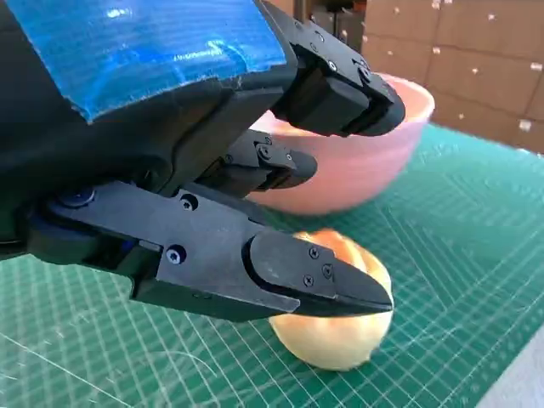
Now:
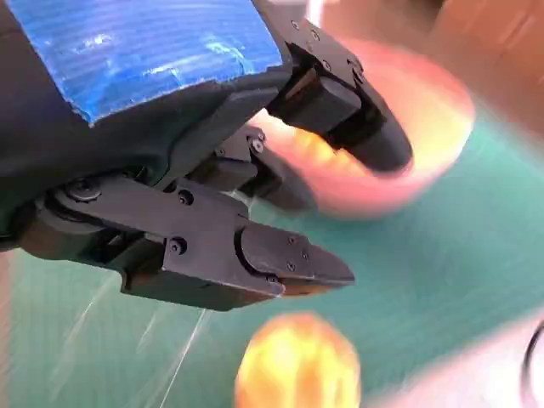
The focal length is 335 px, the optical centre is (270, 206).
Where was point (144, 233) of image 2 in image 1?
on the gripper
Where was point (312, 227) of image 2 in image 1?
hidden
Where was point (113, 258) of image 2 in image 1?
on the gripper
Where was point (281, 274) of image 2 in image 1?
on the gripper
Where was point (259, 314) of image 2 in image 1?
[245, 375]
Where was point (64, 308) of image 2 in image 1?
out of view
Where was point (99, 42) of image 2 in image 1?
moved
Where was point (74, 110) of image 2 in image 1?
on the gripper
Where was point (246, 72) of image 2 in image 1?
moved
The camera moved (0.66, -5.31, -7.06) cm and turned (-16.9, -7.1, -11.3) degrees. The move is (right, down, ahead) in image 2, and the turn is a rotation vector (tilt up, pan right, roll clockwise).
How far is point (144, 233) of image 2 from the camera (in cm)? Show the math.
In image 1: it moves with the camera, so can't triangulate
Estimated depth: about 6.9 cm
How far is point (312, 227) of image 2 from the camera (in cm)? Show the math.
In image 1: hidden, so can't triangulate
Estimated depth: about 32.1 cm
